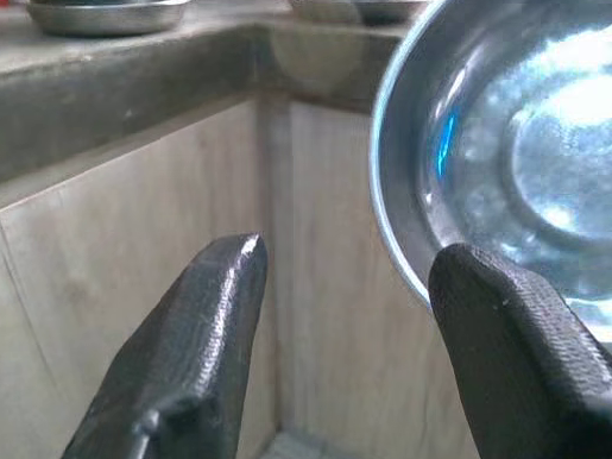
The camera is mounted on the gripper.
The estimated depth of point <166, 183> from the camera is 52.7 cm.
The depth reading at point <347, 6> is 52.7 cm.
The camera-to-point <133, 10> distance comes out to 46.3 cm.
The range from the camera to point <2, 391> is 44.2 cm.
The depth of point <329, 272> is 74.6 cm.
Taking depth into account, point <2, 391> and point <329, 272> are 43.8 cm apart.
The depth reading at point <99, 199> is 46.0 cm.
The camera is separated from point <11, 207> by 39.1 cm.
